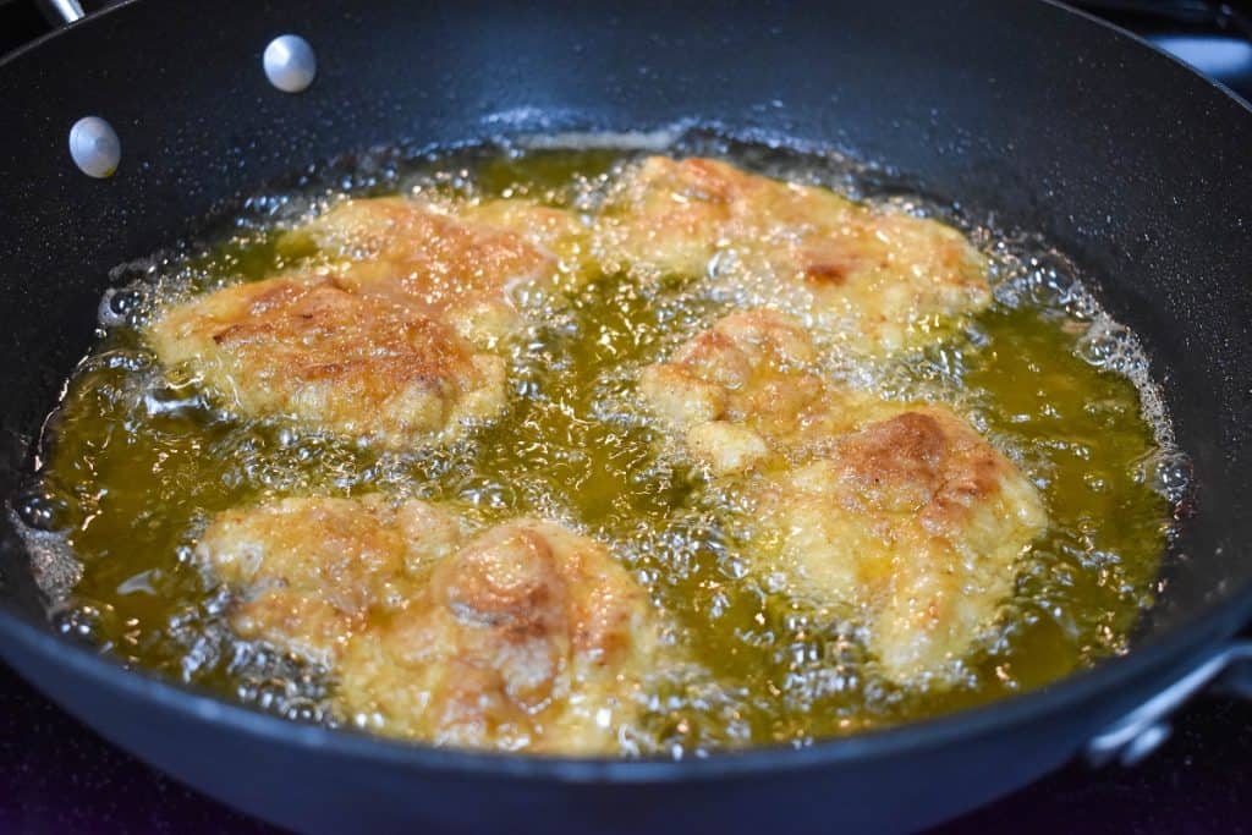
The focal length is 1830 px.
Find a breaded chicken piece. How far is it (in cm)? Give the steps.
Position in the image: (446, 620)
Opposite edges: (198, 549), (641, 676)
Span in the image = √((641 - 198)² + (676 - 549)²) = 461 px
Actual span ≈ 10.0 cm
Distance = focal length × actual span / span in the image = 1830 × 10.0 / 461 = 39.7 cm
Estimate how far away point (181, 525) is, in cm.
43.1
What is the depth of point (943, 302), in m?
0.499
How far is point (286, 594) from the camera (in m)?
0.403
